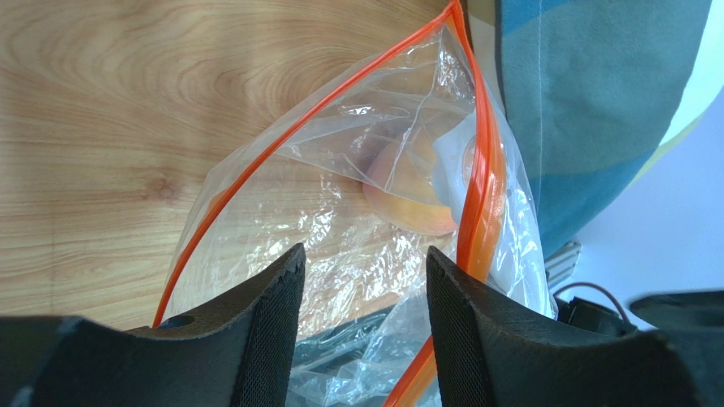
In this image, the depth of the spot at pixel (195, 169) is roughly 6.9 in.
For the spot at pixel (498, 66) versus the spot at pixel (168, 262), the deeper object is the spot at pixel (498, 66).
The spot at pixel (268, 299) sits 3.6 in from the camera.
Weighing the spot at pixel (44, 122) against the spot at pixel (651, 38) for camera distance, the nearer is the spot at pixel (44, 122).
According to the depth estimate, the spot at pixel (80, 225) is 5.9 in from the camera.
